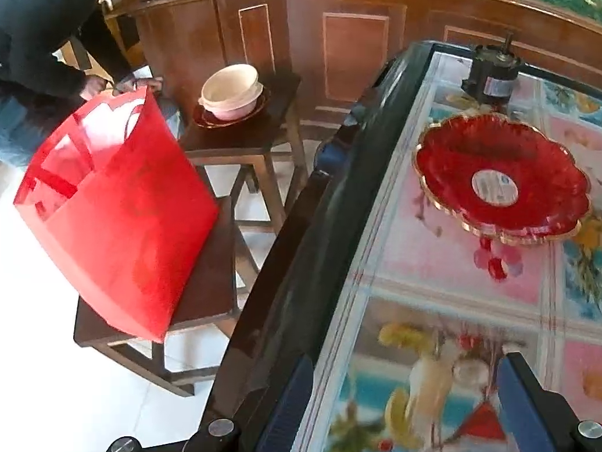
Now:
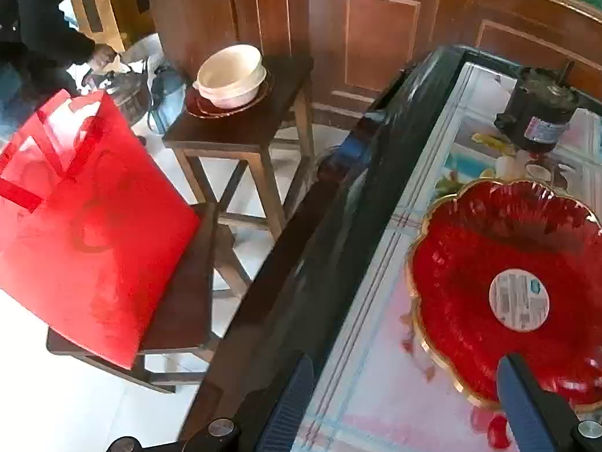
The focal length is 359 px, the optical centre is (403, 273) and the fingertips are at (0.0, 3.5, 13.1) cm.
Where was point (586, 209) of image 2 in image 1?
[534, 129]
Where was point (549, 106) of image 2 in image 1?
[498, 66]
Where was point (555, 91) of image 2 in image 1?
[502, 58]
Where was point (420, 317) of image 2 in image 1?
[429, 190]
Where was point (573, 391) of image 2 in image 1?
[541, 233]
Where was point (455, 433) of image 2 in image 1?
[465, 268]
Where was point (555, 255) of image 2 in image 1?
[516, 160]
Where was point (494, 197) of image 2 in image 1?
[467, 125]
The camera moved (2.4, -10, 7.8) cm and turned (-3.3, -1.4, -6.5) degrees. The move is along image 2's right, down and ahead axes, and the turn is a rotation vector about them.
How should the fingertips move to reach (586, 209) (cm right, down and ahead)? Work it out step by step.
Match in image 1: (534, 129)
Lens distortion: too large to triangulate
Depth ~ 23.1 cm
Right of the camera ~ 13.1 cm
Down from the camera ~ -4.6 cm
From the fingertips = (right, down, depth) - fingertips = (13.1, -4.6, 23.1) - (0.0, 3.5, 13.1) = (13.1, -8.1, 10.0) cm
Is that point where the fingertips would close? no
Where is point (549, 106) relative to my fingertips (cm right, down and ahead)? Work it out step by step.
Match in image 1: (498, 66)
Lens distortion: too large to triangulate
Depth ~ 25.1 cm
Right of the camera ~ 11.9 cm
Down from the camera ~ -13.5 cm
From the fingertips = (right, down, depth) - fingertips = (11.9, -13.5, 25.1) - (0.0, 3.5, 13.1) = (11.9, -17.0, 12.0) cm
Is that point where the fingertips would close? no
